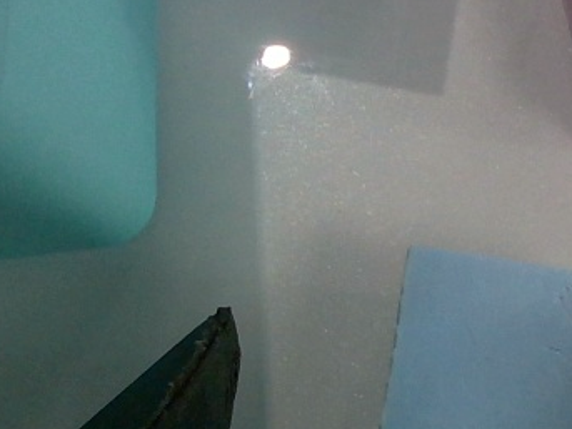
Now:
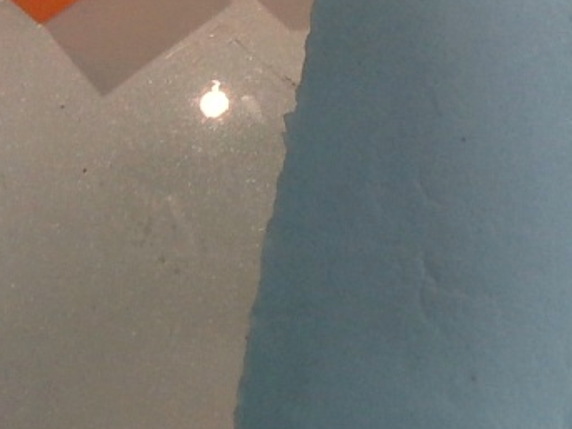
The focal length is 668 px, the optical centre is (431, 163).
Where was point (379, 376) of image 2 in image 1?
moved
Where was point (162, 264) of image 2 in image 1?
out of view
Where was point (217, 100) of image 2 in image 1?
out of view
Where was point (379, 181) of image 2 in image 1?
moved
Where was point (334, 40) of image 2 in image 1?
moved
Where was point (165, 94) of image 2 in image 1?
out of view
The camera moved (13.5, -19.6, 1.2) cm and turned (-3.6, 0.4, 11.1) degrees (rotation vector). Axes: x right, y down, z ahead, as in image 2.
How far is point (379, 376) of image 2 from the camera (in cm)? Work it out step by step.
In image 1: it moved, so can't triangulate
Estimated depth ≈ 5.8 cm
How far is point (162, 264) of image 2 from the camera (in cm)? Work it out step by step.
In image 1: out of view, so can't triangulate
Estimated depth ≈ 22.7 cm
